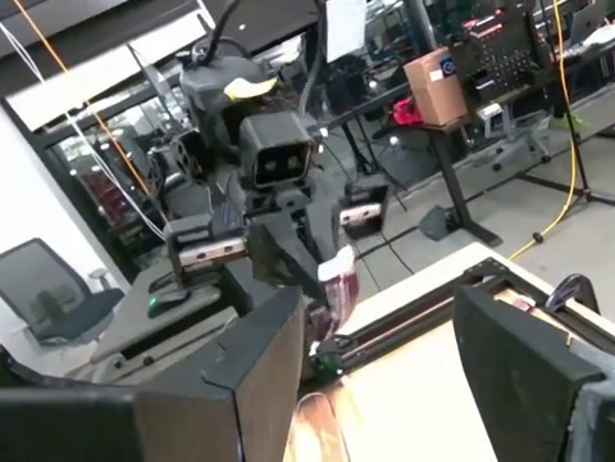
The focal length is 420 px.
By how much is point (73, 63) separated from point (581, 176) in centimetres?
363.2

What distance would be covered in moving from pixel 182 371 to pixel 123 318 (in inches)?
51.55

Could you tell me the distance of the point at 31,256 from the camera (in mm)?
3231

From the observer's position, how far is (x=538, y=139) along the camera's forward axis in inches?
122.32

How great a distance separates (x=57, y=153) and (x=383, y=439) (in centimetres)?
370.8

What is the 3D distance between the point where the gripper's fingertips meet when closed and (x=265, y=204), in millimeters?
229

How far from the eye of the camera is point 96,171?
3.529 m

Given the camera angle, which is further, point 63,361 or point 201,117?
point 63,361

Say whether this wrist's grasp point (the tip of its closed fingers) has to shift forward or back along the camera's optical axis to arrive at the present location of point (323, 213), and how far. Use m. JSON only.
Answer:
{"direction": "forward", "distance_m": 0.215}

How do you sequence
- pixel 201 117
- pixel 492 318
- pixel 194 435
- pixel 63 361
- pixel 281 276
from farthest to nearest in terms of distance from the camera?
1. pixel 63 361
2. pixel 201 117
3. pixel 281 276
4. pixel 492 318
5. pixel 194 435

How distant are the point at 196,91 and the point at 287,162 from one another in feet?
0.307

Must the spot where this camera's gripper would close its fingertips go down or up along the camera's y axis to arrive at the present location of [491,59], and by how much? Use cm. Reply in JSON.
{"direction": "up", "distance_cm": 88.7}

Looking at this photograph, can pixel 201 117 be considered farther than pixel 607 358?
Yes

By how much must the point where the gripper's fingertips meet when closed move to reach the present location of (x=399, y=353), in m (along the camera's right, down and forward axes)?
(0.127, 0.178, 0.548)

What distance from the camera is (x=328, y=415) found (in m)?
0.612

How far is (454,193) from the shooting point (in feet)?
8.704

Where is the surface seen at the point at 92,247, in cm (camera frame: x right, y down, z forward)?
(-175.7, 13.2, 359.0)

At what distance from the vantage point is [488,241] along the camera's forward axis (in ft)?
7.903

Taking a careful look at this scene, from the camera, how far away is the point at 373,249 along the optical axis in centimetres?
309.6

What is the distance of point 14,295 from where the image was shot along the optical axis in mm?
3062

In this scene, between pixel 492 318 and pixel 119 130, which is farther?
pixel 119 130

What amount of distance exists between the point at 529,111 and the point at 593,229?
116.7cm

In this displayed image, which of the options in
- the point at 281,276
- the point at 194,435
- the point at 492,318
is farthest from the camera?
the point at 281,276

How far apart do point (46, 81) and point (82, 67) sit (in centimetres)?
28.1

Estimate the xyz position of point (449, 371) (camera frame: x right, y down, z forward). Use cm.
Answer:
(20.1, 19.9, 57.2)

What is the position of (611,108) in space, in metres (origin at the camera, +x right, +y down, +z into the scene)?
(2.498, -1.007, 3.161)

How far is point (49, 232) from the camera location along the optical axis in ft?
11.118
